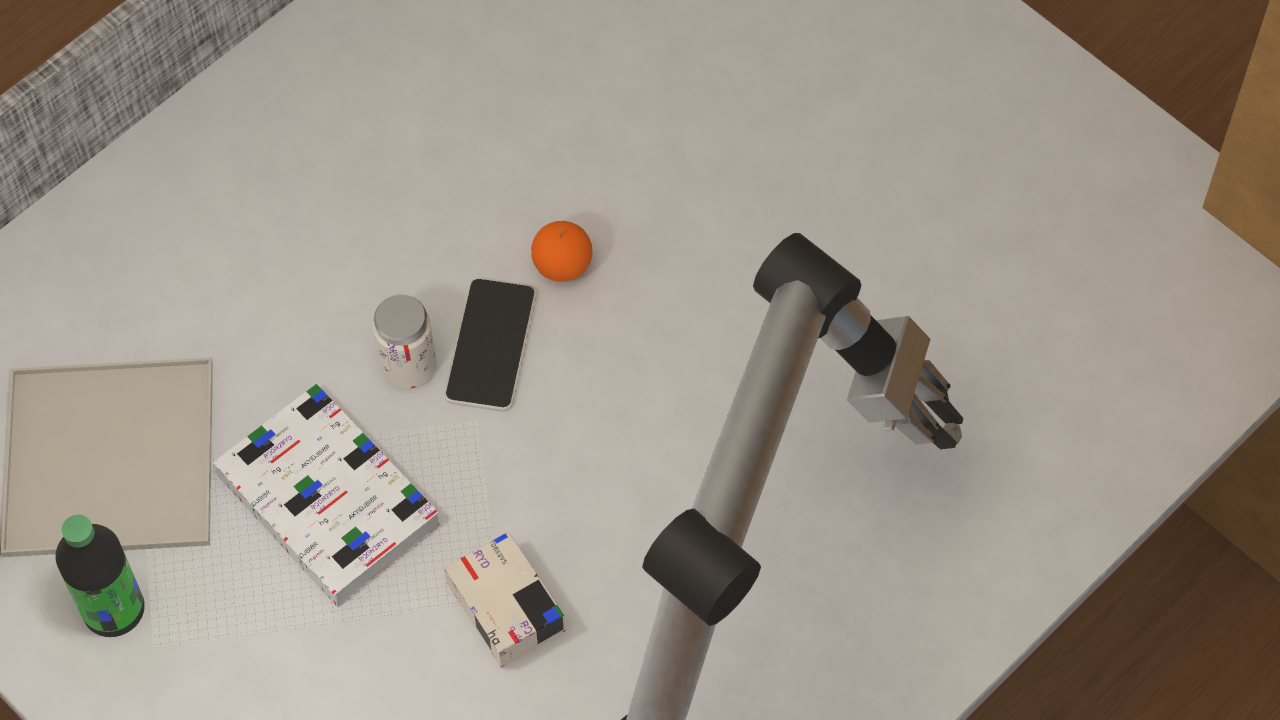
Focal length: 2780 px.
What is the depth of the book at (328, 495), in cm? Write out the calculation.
True size ~ 21.1 cm
Edge pixels: (264, 424), (391, 563)
Apparent size = sqrt((391 - 264)**2 + (563 - 424)**2) = 188 px
Depth = focal length * true size / apparent size = 2780 * 21.1 / 188 = 312.0 cm
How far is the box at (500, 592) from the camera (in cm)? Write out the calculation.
True size ~ 11.9 cm
Edge pixels: (474, 551), (536, 647)
Apparent size = sqrt((536 - 474)**2 + (647 - 551)**2) = 114 px
Depth = focal length * true size / apparent size = 2780 * 11.9 / 114 = 290.2 cm
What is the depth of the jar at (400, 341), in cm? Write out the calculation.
True size ~ 5.8 cm
Edge pixels: (377, 346), (431, 335)
Apparent size = sqrt((431 - 377)**2 + (346 - 335)**2) = 55 px
Depth = focal length * true size / apparent size = 2780 * 5.8 / 55 = 293.2 cm
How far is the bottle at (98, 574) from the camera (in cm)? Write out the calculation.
True size ~ 6.4 cm
Edge pixels: (68, 588), (127, 561)
Apparent size = sqrt((127 - 68)**2 + (588 - 561)**2) = 65 px
Depth = focal length * true size / apparent size = 2780 * 6.4 / 65 = 273.7 cm
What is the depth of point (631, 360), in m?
3.05
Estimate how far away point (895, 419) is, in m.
2.70
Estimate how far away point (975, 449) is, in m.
3.00
